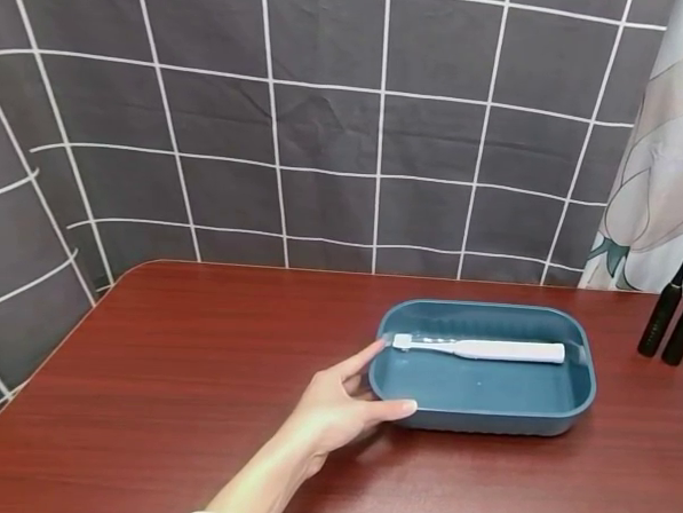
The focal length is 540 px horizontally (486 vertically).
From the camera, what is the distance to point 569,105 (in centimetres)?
56.5

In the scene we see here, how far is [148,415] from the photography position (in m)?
0.649

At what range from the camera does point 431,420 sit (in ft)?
1.928

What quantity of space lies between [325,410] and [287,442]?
4.7 centimetres

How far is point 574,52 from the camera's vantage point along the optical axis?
1.722 ft

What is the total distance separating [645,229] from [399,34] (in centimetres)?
42.0

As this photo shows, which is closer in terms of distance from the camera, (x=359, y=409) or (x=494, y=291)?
(x=359, y=409)

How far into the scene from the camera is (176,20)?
0.602m

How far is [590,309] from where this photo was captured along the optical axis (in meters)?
0.718

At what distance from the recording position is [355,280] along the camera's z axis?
0.811m

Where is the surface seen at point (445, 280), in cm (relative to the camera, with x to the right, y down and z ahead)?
(15.3, 4.1, 79.6)

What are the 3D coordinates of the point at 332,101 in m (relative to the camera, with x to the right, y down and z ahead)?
(-0.011, -0.200, 0.632)

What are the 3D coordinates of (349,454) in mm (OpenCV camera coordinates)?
(13, 224, 597)

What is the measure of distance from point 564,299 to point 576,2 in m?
0.452

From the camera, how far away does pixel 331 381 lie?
560 millimetres

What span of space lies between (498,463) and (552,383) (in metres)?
0.120

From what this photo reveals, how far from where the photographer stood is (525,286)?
772 mm

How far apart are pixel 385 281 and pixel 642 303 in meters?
0.378

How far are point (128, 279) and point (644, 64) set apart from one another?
71.7 centimetres
